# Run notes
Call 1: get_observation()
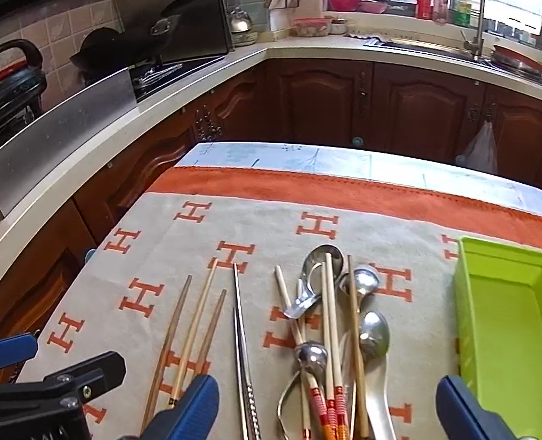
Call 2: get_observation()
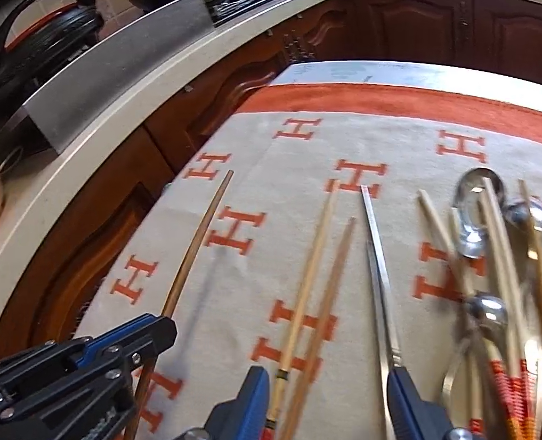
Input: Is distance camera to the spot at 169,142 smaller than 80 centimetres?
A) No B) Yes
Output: B) Yes
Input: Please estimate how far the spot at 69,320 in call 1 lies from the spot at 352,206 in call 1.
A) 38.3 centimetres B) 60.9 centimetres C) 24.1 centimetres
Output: A) 38.3 centimetres
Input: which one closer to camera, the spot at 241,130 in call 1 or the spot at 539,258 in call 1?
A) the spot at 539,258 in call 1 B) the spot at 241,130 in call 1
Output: A) the spot at 539,258 in call 1
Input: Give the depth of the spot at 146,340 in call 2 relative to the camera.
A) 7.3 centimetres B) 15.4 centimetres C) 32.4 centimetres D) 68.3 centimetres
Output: B) 15.4 centimetres
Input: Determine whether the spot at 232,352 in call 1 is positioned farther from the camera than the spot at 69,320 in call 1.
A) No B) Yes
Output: A) No
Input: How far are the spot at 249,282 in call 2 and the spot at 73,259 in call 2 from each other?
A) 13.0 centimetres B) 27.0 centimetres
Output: B) 27.0 centimetres
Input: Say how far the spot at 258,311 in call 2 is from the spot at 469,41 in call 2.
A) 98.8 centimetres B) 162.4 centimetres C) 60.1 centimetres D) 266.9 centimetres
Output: A) 98.8 centimetres
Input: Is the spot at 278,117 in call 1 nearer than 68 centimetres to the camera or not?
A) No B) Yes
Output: A) No
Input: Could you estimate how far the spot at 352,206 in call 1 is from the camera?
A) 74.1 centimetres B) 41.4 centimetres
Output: B) 41.4 centimetres
